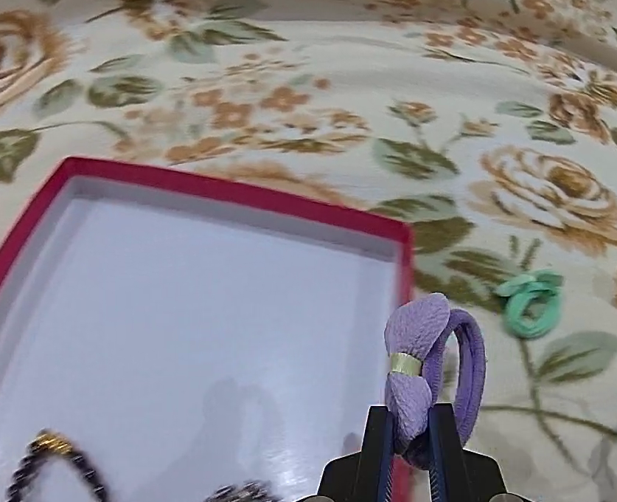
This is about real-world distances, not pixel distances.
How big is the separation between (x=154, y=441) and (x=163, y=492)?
0.075 feet

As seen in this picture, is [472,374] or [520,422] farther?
[520,422]

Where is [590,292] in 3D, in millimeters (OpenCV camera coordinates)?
(189, 25, 264)

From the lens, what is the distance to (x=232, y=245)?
256 millimetres

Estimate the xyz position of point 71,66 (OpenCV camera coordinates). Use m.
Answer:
(-0.228, -0.173, 0.358)

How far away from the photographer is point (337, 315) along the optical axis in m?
0.235

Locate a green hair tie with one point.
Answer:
[528, 304]

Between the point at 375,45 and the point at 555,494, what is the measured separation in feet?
1.343

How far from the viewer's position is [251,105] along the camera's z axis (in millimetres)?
354

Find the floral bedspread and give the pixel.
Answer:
(329, 42)

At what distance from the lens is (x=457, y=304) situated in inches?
10.01

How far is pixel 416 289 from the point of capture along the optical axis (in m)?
0.261

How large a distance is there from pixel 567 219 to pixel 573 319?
92 millimetres

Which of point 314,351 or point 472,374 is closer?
point 472,374

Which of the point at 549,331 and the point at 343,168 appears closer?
the point at 549,331

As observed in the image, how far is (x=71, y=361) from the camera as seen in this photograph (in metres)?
0.198

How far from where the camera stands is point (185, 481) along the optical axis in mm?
171

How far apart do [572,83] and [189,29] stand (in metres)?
0.425

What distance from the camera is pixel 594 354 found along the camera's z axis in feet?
0.766

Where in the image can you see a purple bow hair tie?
(429,367)
